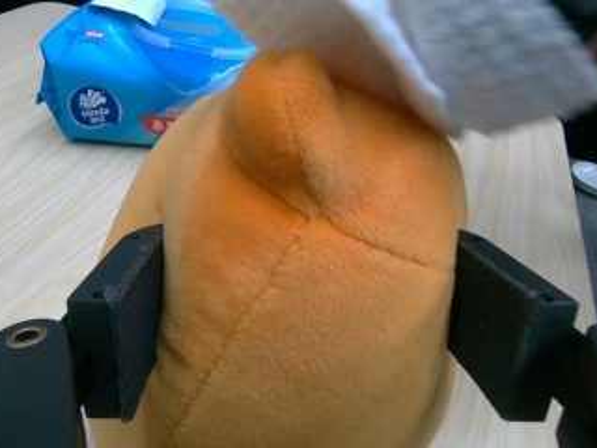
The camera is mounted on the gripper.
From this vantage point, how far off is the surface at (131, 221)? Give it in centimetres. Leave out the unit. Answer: 9.8
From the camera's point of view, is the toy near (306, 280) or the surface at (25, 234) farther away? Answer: surface at (25, 234)
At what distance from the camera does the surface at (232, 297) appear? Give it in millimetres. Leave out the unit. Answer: 71
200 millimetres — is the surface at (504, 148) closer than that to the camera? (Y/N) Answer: N
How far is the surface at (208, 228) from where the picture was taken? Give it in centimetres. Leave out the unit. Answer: 7.4
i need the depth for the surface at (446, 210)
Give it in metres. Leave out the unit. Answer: 0.080
